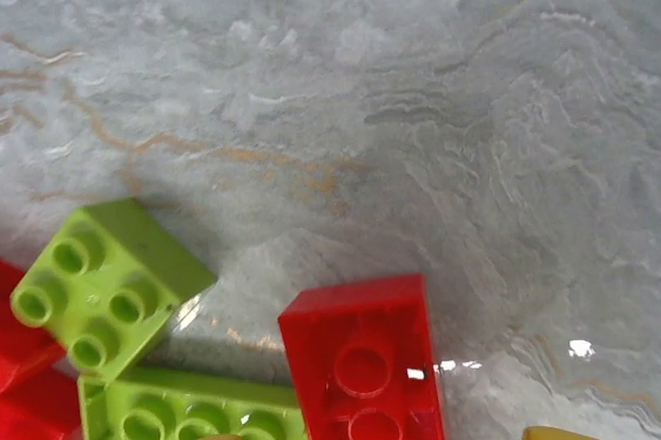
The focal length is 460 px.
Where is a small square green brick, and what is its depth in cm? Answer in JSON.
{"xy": [110, 278], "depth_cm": 10.4}
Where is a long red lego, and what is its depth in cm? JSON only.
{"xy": [358, 347], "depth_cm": 10.2}
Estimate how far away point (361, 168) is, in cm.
11.1
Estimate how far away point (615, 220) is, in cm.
10.8
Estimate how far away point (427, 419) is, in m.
0.115
